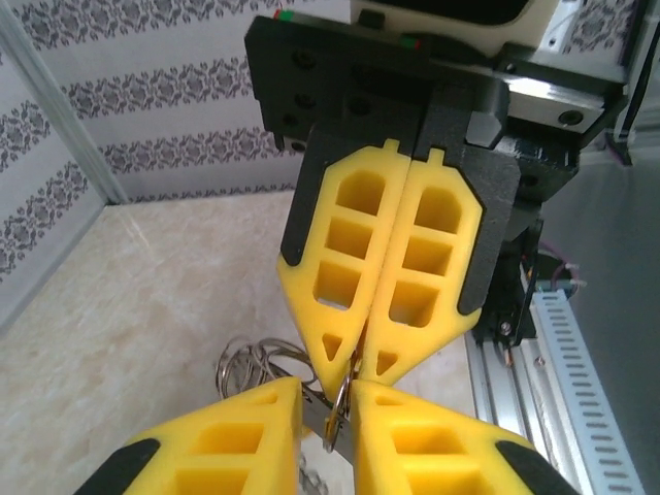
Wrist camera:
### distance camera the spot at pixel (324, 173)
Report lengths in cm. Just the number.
10.3

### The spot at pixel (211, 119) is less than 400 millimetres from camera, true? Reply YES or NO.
NO.

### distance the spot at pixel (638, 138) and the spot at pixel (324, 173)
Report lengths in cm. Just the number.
84.5

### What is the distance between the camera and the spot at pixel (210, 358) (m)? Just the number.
0.539

